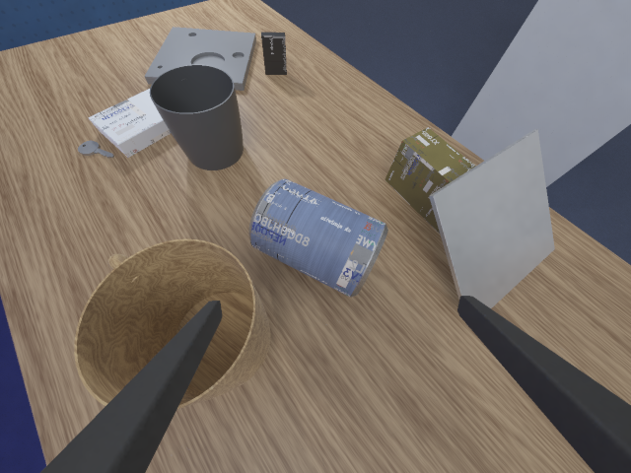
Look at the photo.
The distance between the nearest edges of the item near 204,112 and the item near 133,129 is 0.9 cm.
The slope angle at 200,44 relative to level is 0 degrees.
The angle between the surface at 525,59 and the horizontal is 90 degrees.
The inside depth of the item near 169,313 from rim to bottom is 10.4 cm.
